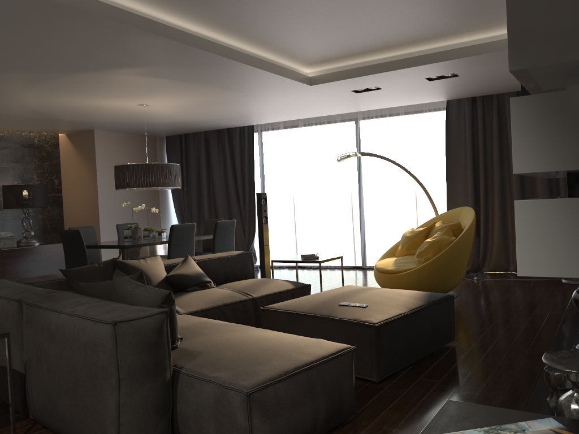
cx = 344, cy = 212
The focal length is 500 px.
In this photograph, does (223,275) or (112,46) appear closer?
(112,46)

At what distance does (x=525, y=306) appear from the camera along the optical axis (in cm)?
496

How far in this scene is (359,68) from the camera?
18.0 feet

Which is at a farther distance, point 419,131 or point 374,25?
point 419,131

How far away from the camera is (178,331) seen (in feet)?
8.76

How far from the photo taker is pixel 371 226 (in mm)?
8179

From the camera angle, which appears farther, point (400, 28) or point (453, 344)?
point (400, 28)

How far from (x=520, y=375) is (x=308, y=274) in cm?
510

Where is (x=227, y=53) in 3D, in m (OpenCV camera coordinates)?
(-1.08, -1.46, 4.58)

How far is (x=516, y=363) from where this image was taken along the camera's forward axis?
10.9ft

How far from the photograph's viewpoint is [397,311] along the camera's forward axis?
10.8 ft

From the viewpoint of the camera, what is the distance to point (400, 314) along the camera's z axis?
3.24 metres

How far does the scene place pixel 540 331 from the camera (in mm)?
4030

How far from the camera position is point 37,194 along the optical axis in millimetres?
7625

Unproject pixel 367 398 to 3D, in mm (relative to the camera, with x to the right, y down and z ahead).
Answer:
(134, 1068, 2844)

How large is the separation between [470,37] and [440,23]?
58cm

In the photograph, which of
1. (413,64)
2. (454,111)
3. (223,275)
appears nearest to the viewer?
(223,275)

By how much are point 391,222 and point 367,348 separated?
5.01 meters

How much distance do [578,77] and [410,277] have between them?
425cm

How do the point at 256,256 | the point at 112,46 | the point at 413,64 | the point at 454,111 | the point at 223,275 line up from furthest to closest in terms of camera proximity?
the point at 256,256 > the point at 454,111 > the point at 413,64 > the point at 223,275 > the point at 112,46

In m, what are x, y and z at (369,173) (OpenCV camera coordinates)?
(0.41, -0.64, 8.14)

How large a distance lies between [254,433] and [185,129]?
734 cm

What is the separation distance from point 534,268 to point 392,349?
236cm
